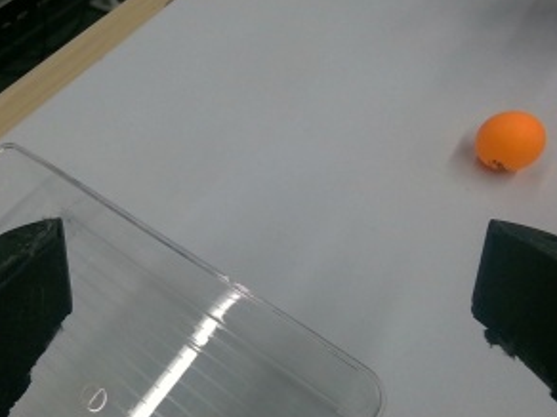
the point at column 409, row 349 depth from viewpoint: 24.3 cm
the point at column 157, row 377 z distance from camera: 23.7 cm
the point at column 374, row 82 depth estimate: 37.3 cm
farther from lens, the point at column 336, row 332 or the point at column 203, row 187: the point at column 203, row 187
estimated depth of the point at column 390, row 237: 28.4 cm
